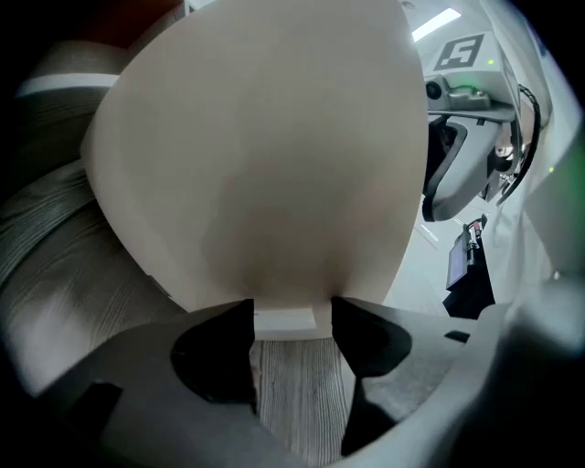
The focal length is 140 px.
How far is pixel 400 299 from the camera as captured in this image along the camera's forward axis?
18.3 centimetres

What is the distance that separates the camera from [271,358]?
0.16 metres

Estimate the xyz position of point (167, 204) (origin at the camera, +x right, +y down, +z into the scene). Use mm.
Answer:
(-68, -15, 58)

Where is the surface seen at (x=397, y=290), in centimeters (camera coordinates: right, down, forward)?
(17.8, 10.2, 19.8)

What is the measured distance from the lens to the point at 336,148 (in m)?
0.05

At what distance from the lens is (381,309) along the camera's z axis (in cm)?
5.6

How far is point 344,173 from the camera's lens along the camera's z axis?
5.1 centimetres

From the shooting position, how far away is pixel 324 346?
0.17m

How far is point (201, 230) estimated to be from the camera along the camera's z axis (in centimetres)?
6.6

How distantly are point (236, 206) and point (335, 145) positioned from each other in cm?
4.8

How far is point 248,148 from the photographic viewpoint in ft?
0.15

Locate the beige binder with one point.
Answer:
[265,156]
